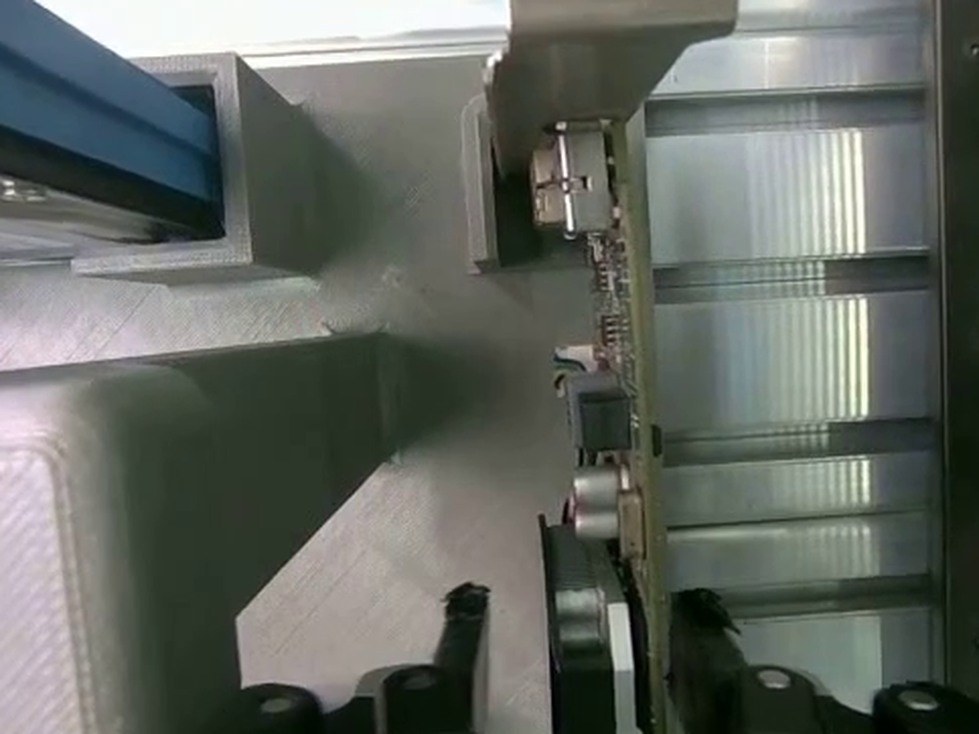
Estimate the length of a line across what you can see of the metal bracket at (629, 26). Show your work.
Actual span ≈ 1.8 cm
Endpoints: (511, 26), (732, 26)
Span in pixels = 732 - 511 = 221 px
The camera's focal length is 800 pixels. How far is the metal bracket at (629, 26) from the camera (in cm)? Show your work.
Depth = focal length × actual span / span in pixels = 800 × 1.8 / 221 = 6.5 cm
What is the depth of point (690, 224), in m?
0.190
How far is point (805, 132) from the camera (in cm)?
18.8
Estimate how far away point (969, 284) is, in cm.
17.4
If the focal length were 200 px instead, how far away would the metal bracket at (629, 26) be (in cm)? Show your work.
Depth = focal length × actual span / span in pixels = 200 × 1.8 / 221 = 1.6 cm
